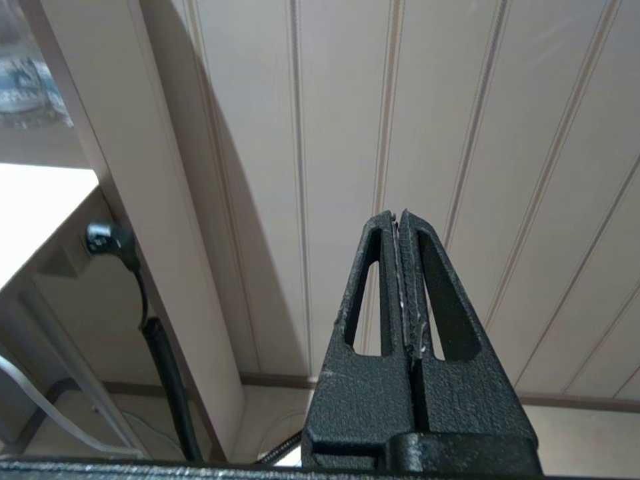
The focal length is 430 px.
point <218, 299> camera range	81 centimetres.
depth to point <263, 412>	102 centimetres.
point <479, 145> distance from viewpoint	55 centimetres.
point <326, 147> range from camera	60 centimetres.
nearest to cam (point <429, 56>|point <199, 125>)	Point <429, 56>.
